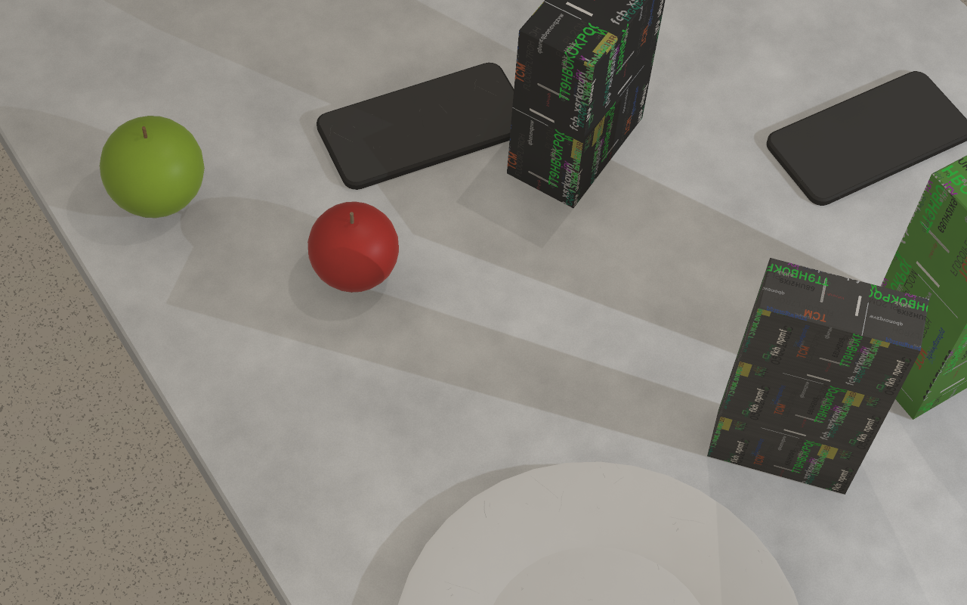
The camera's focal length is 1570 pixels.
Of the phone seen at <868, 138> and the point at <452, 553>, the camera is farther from the phone seen at <868, 138>.
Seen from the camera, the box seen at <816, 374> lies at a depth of 93 centimetres.
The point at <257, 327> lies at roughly 108 centimetres from the camera.
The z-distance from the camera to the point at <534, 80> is 107 centimetres.
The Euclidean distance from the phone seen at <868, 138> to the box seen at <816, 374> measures 32 centimetres.
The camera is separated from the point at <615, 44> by 104 centimetres.
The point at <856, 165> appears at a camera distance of 117 centimetres.
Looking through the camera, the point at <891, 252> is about 114 centimetres away.
